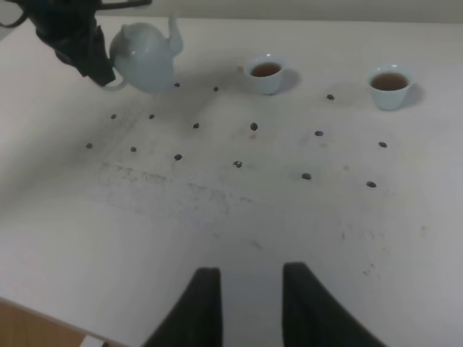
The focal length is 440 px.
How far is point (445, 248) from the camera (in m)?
0.428
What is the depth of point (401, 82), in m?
0.570
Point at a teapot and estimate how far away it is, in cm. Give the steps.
Location: (142, 54)
Edges: (141, 90), (145, 23)
Size in the image = sqrt((145 - 141)^2 + (90 - 23)^2) = 67 px
Real size ≈ 8.0 cm
Distance from the camera = focal length * real size / size in the image = 440 * 8.0 / 67 = 52.5 cm
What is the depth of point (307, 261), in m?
0.442
